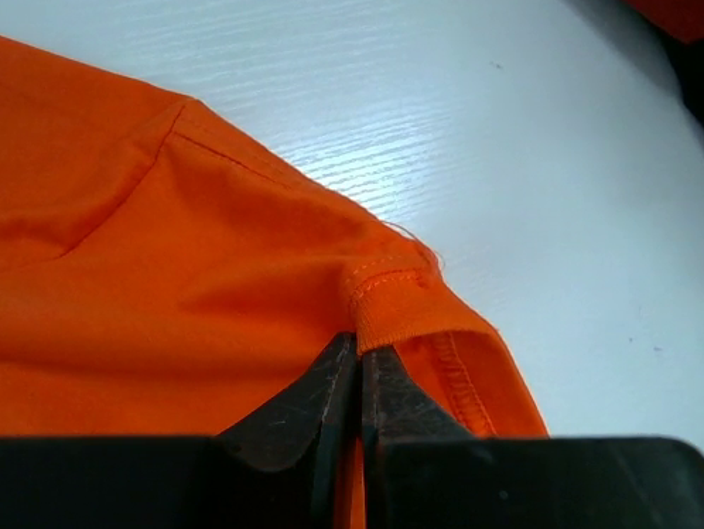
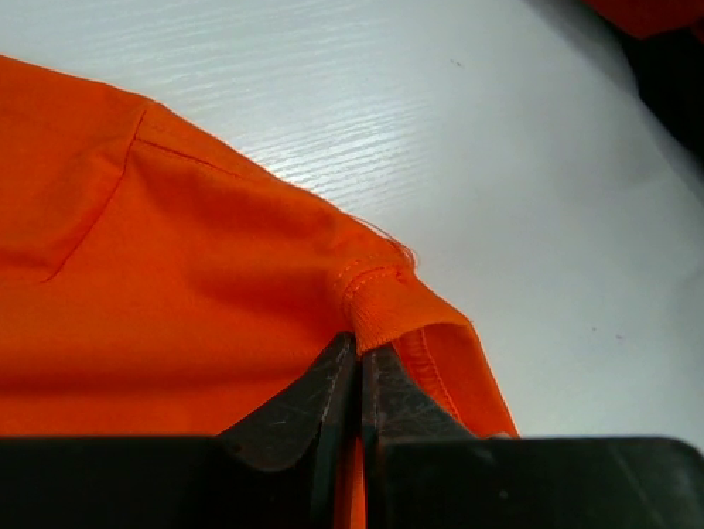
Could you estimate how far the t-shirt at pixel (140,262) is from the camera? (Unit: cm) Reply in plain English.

The depth of the t-shirt at pixel (140,262) is 19.2 centimetres.

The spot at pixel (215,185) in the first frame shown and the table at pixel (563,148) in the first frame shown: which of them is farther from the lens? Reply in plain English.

When the spot at pixel (215,185) in the first frame shown and the table at pixel (563,148) in the first frame shown are compared by camera distance, the farther is the table at pixel (563,148) in the first frame shown.

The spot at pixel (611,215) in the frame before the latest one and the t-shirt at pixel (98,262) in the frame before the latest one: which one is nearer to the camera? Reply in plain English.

Weighing the spot at pixel (611,215) in the frame before the latest one against the t-shirt at pixel (98,262) in the frame before the latest one for camera distance, the nearer is the t-shirt at pixel (98,262) in the frame before the latest one.

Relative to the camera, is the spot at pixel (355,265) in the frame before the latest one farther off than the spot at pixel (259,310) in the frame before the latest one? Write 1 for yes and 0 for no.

0

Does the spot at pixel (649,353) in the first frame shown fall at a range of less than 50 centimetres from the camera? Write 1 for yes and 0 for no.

1

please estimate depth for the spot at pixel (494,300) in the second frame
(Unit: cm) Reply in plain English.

The distance from the camera to the spot at pixel (494,300) in the second frame is 24.5 centimetres.

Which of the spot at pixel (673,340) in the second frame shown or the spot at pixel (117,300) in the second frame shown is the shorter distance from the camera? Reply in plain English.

Comparing how far the spot at pixel (673,340) in the second frame shown and the spot at pixel (117,300) in the second frame shown are from the camera, the nearer is the spot at pixel (117,300) in the second frame shown.

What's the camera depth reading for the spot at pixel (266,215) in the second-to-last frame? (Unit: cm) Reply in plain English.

Seen from the camera, the spot at pixel (266,215) in the second-to-last frame lies at a depth of 19.8 centimetres.

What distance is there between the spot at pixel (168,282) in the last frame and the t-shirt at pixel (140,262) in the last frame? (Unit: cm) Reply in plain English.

The spot at pixel (168,282) in the last frame and the t-shirt at pixel (140,262) in the last frame sit about 1.2 centimetres from each other.

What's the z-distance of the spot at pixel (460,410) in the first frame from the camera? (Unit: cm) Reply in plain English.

Seen from the camera, the spot at pixel (460,410) in the first frame lies at a depth of 16.8 centimetres.

